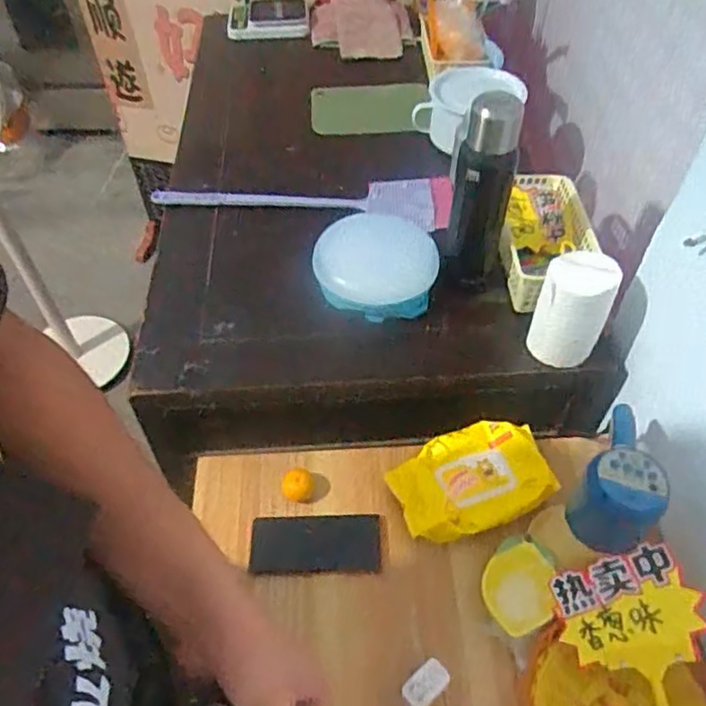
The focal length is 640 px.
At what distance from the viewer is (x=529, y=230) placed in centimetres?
100.9

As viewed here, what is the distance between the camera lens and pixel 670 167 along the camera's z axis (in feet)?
4.28

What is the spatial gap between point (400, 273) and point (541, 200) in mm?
326

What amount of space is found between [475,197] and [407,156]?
45.9 cm

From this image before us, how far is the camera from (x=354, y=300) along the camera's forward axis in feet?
2.92

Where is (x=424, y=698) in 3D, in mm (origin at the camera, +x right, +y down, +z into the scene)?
(73, 353, 650)

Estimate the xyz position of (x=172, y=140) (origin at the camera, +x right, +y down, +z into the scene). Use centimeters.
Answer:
(-58.3, -68.7, 205.5)

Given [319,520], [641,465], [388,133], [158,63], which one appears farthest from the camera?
[158,63]

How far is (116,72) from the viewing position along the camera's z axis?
6.450 feet

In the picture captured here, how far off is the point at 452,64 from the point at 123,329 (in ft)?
4.28

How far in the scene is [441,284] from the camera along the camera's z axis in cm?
97.4

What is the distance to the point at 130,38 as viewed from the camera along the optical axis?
183.5cm

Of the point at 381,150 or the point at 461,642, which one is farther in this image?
the point at 381,150

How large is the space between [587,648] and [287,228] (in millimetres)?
797

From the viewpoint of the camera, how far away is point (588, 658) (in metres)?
0.69

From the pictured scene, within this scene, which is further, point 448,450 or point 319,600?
point 448,450

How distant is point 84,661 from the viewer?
349mm

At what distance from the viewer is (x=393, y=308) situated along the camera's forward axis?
34.79 inches

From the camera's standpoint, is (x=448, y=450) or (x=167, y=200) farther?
(x=167, y=200)

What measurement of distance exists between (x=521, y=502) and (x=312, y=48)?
126.3 cm

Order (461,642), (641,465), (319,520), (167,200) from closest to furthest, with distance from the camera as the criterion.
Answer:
(641,465)
(461,642)
(319,520)
(167,200)

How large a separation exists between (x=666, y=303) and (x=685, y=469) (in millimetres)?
209

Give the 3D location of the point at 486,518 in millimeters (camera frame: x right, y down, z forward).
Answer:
(166, 205, 788)
